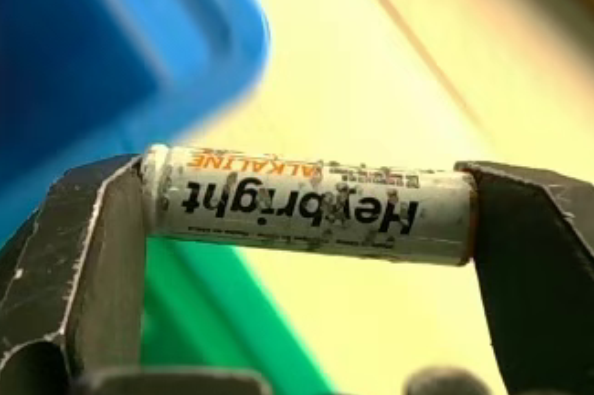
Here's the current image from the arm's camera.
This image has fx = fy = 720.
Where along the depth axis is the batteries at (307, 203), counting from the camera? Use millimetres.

Looks like 102 mm.

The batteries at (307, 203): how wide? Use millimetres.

My estimate is 13 mm.

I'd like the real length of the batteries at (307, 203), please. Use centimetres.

around 4.7 cm

